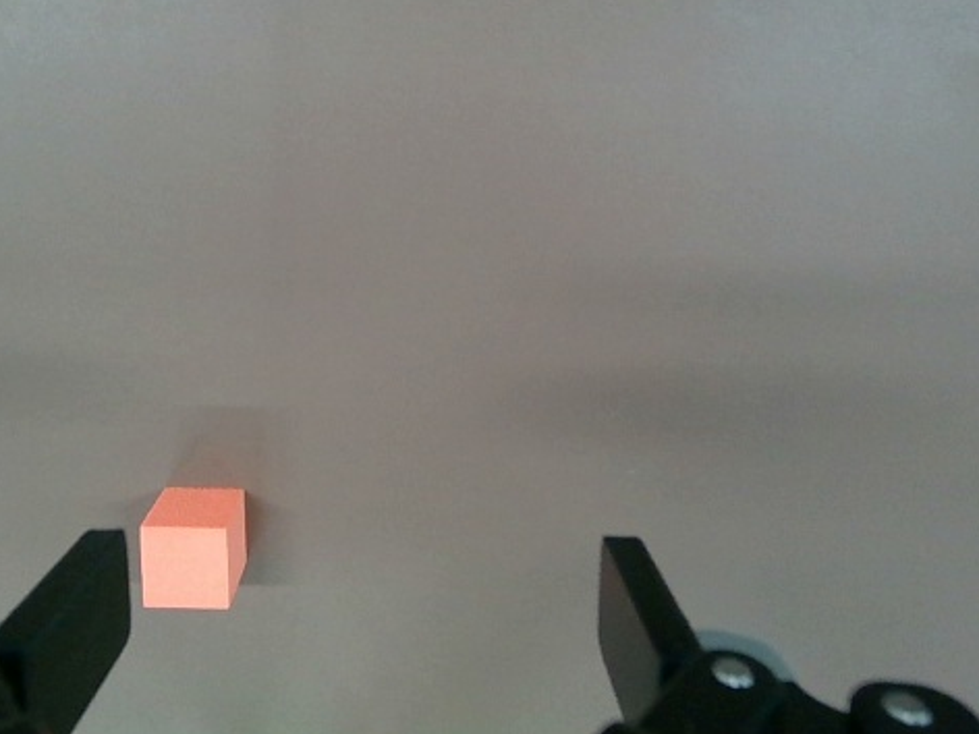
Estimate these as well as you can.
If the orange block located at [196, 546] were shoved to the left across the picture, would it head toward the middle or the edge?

the edge

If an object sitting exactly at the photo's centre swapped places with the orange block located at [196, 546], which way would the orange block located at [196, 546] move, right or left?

right

